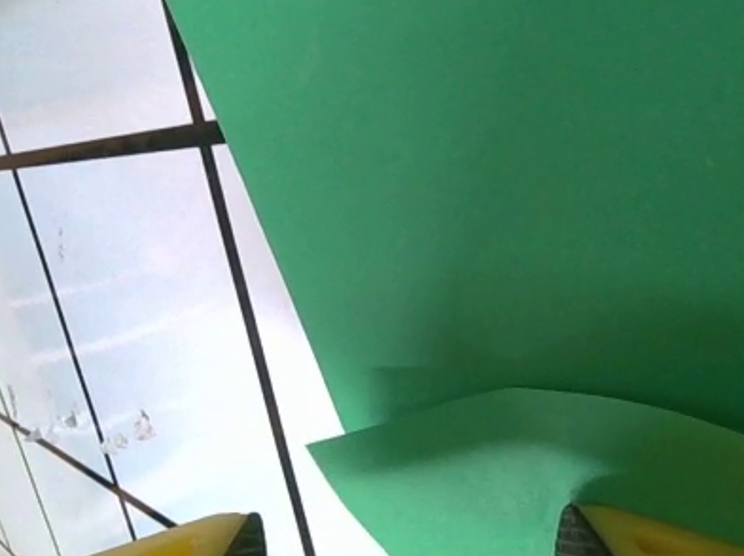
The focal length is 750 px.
Need to align with the green paper near (464, 483): what's my horizontal and vertical correction?
0.7 cm to the right and 0.2 cm up.
Find the depth of the green paper near (464, 483).
A: 10.1 cm
B: 16.3 cm
C: 26.4 cm
D: 6.2 cm
A
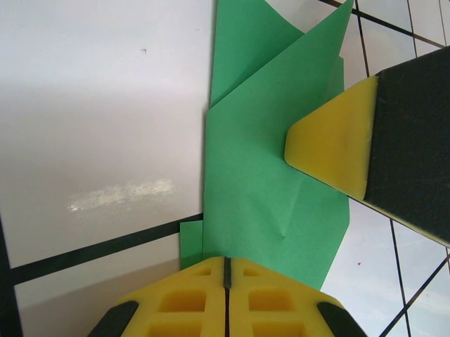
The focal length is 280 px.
Need to align with the green paper near (191, 231): what's my horizontal and vertical correction?
1.2 cm to the left and 1.3 cm up.
Find the depth of the green paper near (191, 231).
A: 4.2 cm
B: 13.8 cm
C: 6.2 cm
D: 9.3 cm
D
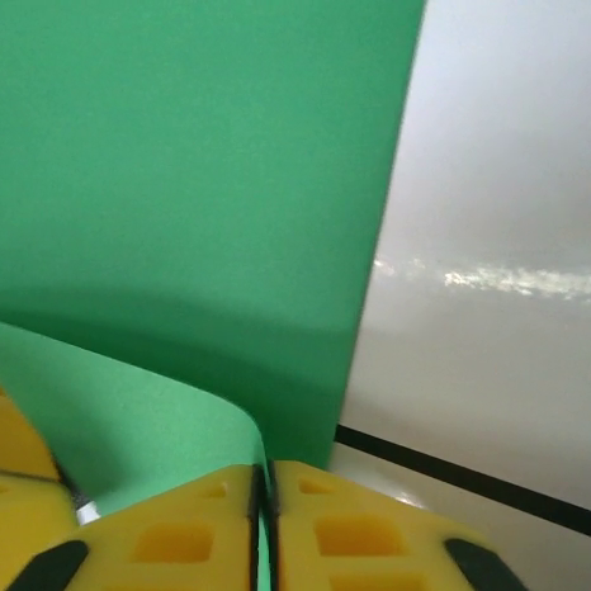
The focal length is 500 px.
Need to align with the creased bright-green paper sheet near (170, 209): what's my horizontal and vertical correction?
A: 2.4 cm to the left and 3.7 cm up
B: 2.4 cm to the right and 3.7 cm down
C: 2.4 cm to the left and 3.7 cm down
D: 2.4 cm to the right and 3.7 cm up
A
Find the depth of the creased bright-green paper sheet.
A: 7.1 cm
B: 23.4 cm
C: 12.9 cm
D: 42.5 cm
C
